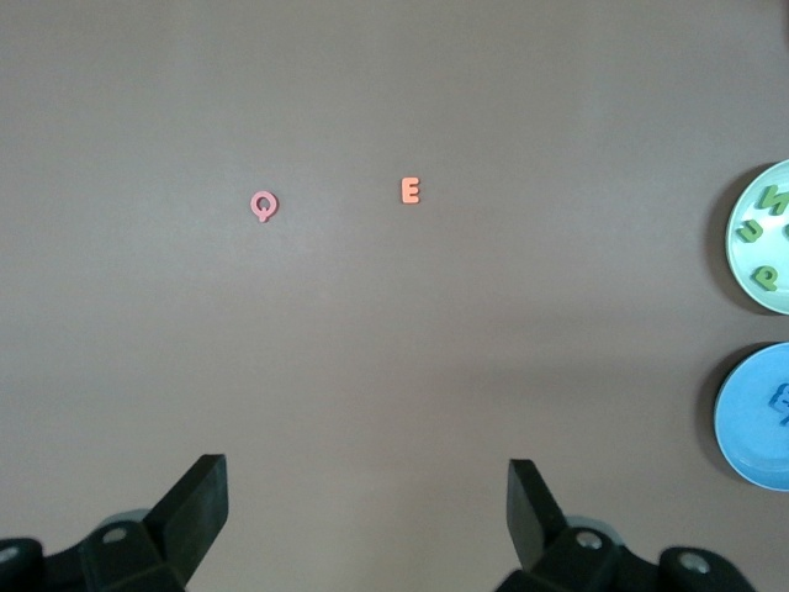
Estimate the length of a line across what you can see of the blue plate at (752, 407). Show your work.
Actual size ≈ 16.8 cm
Opposite edges: (751, 355), (751, 481)
Size in pixels = 481 - 355 = 126 px
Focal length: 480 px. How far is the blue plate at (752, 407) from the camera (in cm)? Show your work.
Distance = focal length * actual size / size in pixels = 480 * 16.8 / 126 = 64.0 cm
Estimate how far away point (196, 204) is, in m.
0.622
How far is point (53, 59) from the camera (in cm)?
60.9
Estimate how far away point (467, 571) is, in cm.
65.9
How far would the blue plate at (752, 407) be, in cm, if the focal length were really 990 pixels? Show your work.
Distance = focal length * actual size / size in pixels = 990 * 16.8 / 126 = 132.0 cm
